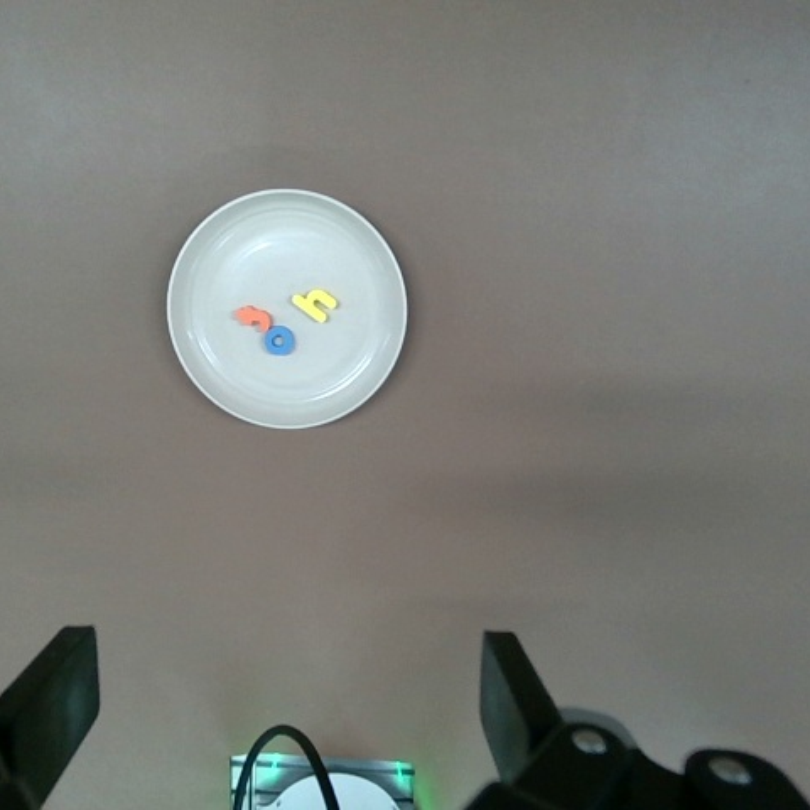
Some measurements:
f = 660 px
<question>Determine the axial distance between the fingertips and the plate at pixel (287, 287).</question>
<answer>406 millimeters</answer>
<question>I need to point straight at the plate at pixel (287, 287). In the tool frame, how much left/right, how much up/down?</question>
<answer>28 millimeters to the left, then 115 millimeters up</answer>
